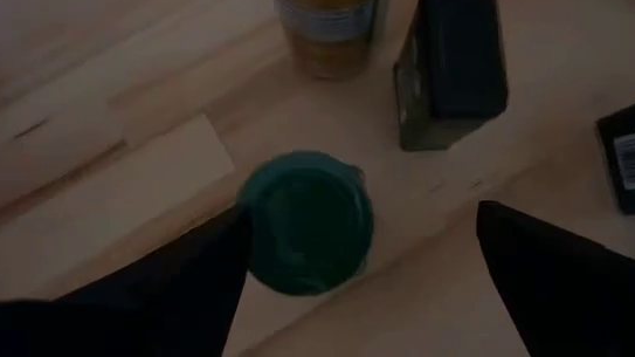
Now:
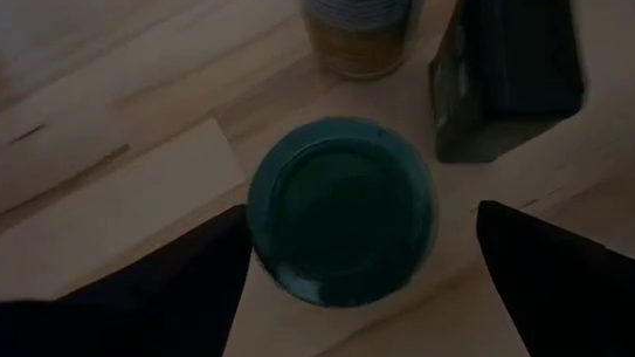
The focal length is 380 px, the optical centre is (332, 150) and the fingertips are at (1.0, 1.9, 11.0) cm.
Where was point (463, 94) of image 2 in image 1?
[418, 95]
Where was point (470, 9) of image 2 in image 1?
[421, 28]
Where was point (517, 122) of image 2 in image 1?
[459, 120]
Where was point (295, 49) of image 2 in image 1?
[275, 50]
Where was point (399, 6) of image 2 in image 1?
[364, 22]
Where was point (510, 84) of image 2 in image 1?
[451, 92]
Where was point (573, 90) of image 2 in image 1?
[501, 95]
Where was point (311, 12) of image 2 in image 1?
[289, 26]
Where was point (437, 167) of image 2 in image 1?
[402, 155]
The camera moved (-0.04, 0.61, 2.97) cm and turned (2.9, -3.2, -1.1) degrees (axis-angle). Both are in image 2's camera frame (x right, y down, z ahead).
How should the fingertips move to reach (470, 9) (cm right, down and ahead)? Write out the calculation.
Same point in image 1: (421, 28)
Lens distortion: small
With the camera's turn undone = (421, 28) rotated by (-2.9, 3.2, 1.1) degrees = (444, 49)
Shift in y = 49 − 9 = 40 px
Pixels from centre = 49 − 150 = -101 px
Depth = (focal length × move down − pixels from centre × move ahead) ÷ shift = (380 × 0.61 − (-101) × 2.97) ÷ 40 = (231.8 − (-299.97)) ÷ 40 = 531.77 ÷ 40 = 13.3 cm
Right of the camera = (x − centre x) × depth ÷ focal length = (470 − 332) × 13.3 ÷ 380 = 4.8 cm
Down from the camera = (y − centre y) × depth ÷ focal length = (9 − 150) × 13.3 ÷ 380 = -4.9 cm
Offset = (right, down, depth) − fingertips = (4.8, -4.9, 13.3) − (1.0, 1.9, 11.0) = (3.8, -6.8, 2.3) cm
Between the fingers? no
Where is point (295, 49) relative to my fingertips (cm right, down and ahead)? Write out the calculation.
Same point in image 1: (275, 50)
Lens distortion: small
With the camera's turn undone = (275, 50) rotated by (-2.9, 3.2, 1.1) degrees = (299, 70)
Shift in y = 70 − 49 = 21 px
Pixels from centre = 70 − 150 = -80 px
Depth = (focal length × move down − pixels from centre × move ahead) ÷ shift = (380 × 0.61 − (-80) × 2.97) ÷ 21 = (231.8 − (-237.6)) ÷ 21 = 469.4 ÷ 21 = 22.4 cm
Right of the camera = (x − centre x) × depth ÷ focal length = (295 − 332) × 22.4 ÷ 380 = -2.2 cm
Down from the camera = (y − centre y) × depth ÷ focal length = (49 − 150) × 22.4 ÷ 380 = -6.0 cm
Offset = (right, down, depth) − fingertips = (-2.2, -6.0, 22.4) − (1.0, 1.9, 11.0) = (-3.2, -7.9, 11.4) cm
Between the fingers? no
